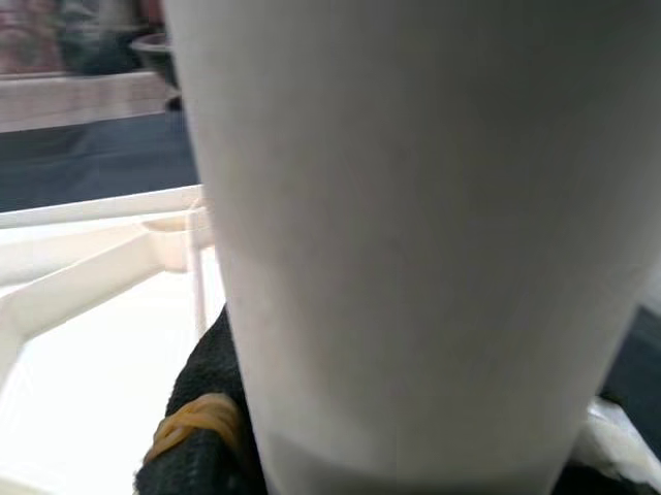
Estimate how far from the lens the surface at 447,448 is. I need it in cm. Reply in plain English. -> Seen from the camera, the surface at 447,448 lies at a depth of 6.5 centimeters.
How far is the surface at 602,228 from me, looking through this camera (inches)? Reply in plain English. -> The surface at 602,228 has a depth from the camera of 1.9 inches.
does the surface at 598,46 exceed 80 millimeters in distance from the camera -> no
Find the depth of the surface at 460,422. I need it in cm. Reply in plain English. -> From the viewpoint of this photo, the surface at 460,422 is 6.1 centimeters away.
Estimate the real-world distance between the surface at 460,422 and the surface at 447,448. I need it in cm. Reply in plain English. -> The real-world distance between the surface at 460,422 and the surface at 447,448 is approximately 0.7 centimeters.
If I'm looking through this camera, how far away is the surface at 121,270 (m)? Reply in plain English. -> From where the picture was taken, the surface at 121,270 is about 0.257 meters away.
